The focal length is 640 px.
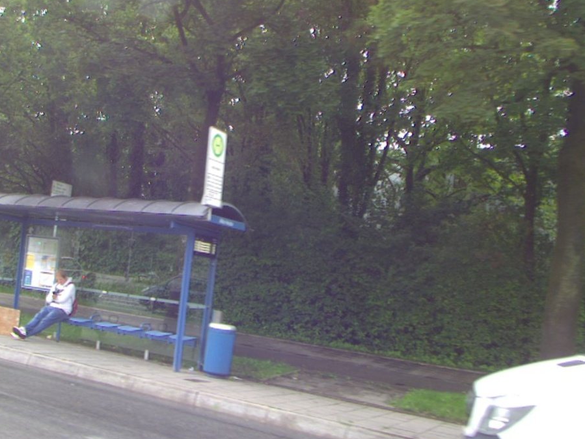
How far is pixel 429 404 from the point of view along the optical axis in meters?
10.0

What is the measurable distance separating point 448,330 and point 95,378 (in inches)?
518

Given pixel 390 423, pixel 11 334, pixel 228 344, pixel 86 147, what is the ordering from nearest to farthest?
1. pixel 390 423
2. pixel 228 344
3. pixel 11 334
4. pixel 86 147

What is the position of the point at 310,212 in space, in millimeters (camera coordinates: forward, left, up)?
(19489, -500, 201)

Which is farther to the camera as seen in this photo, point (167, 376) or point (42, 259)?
point (42, 259)

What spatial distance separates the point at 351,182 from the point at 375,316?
4.28 m

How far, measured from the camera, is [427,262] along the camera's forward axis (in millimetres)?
17348

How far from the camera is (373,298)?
16.7m

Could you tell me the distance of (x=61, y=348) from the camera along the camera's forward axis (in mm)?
10528

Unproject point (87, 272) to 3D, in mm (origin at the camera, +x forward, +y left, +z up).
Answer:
(20421, 6734, -1643)

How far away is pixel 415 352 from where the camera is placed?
16301 millimetres

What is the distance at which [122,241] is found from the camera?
20.0 meters

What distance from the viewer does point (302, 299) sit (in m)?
17.3

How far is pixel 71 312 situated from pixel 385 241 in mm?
8811

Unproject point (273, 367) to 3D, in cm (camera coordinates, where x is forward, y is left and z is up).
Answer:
(1228, 35, -272)

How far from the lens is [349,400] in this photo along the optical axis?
1010 cm

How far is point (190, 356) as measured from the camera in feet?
39.3

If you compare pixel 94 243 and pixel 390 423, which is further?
pixel 94 243

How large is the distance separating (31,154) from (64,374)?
1453 cm

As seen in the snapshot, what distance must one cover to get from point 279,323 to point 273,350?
9.82ft

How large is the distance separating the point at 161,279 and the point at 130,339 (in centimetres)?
623

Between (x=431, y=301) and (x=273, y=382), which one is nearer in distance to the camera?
(x=273, y=382)

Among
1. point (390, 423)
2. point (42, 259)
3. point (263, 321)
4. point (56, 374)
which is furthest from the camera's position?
point (263, 321)
